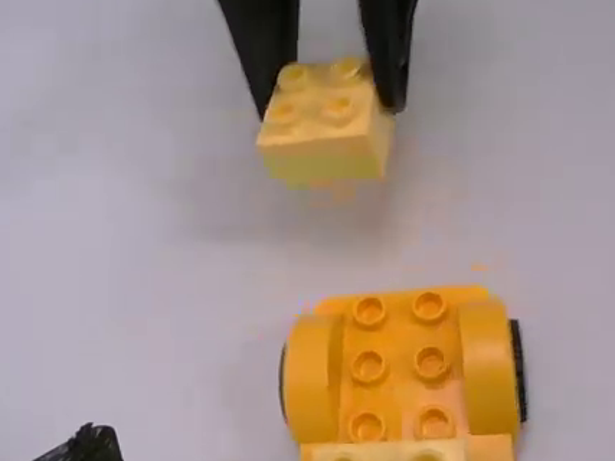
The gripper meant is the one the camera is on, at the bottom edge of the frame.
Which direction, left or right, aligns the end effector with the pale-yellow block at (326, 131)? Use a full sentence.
Relative to the end effector, the pale-yellow block at (326, 131) falls on the left.
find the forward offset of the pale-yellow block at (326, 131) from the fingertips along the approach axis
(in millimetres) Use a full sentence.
The forward offset of the pale-yellow block at (326, 131) from the gripper's fingertips along the approach axis is 85 millimetres.
